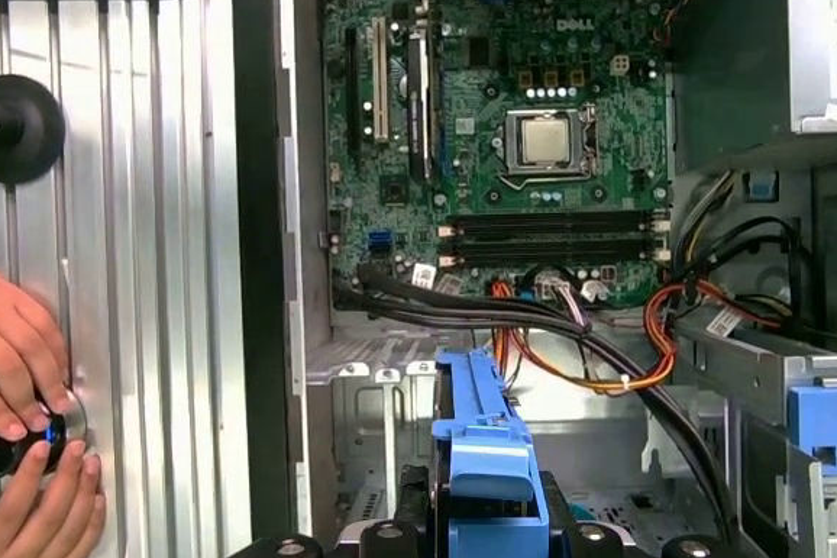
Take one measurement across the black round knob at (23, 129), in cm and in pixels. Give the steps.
Real size ≈ 8.3 cm
Edges: (23, 76), (23, 184)
Apparent size = 184 − 76 = 108 px
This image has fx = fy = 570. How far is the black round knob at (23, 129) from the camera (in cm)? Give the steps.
Depth = focal length × real size ÷ apparent size = 570 × 8.3 ÷ 108 = 43.8 cm
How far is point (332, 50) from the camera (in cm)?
41.3
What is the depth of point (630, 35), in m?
0.405
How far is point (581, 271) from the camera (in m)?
0.399
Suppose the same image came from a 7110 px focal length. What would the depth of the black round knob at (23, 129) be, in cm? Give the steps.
Depth = focal length × real size ÷ apparent size = 7110 × 8.3 ÷ 108 = 546.4 cm
